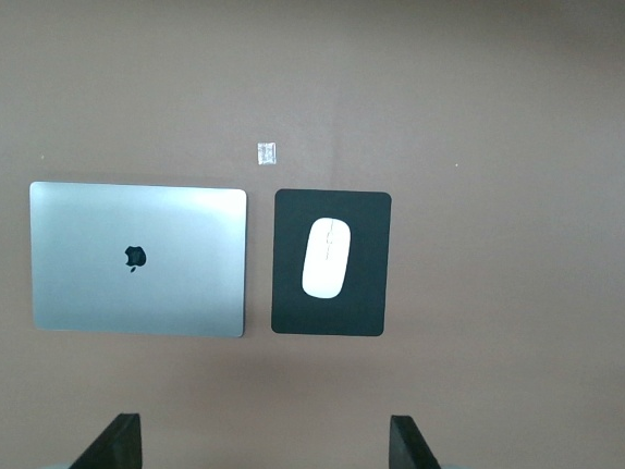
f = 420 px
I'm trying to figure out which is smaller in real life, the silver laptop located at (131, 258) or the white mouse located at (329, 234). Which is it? the white mouse
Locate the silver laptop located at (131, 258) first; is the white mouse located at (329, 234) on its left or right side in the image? right
